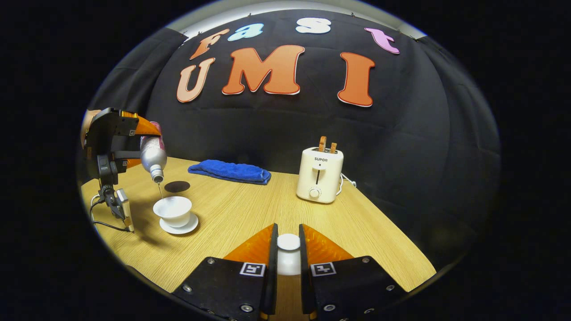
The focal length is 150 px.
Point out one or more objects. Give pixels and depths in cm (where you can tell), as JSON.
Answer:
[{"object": "folded blue cloth", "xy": [229, 172], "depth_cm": 52.1}, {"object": "cream toaster", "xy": [319, 174], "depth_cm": 38.9}, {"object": "cable", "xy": [105, 224]}, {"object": "white teacup lid", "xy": [288, 243]}]

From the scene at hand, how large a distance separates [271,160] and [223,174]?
22.4 cm

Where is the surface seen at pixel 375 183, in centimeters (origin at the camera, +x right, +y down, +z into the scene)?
(42.9, 10.4, 58.8)

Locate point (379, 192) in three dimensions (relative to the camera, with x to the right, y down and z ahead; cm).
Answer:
(47.0, 16.5, 59.8)

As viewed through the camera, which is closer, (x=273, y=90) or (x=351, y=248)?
(x=351, y=248)

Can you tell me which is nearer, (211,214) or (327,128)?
(211,214)

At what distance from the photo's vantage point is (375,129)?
0.51 m

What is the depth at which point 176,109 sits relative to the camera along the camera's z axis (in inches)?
23.07

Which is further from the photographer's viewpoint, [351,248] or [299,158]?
[299,158]

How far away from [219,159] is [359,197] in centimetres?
64.9

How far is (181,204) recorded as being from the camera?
218mm

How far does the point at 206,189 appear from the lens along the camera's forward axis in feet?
1.34

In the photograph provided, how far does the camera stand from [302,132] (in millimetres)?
566

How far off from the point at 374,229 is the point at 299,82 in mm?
615

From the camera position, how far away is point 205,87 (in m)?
0.54

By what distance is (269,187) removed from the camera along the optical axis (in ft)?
1.64

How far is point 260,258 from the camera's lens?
0.08 metres

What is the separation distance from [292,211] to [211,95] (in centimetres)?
67.6
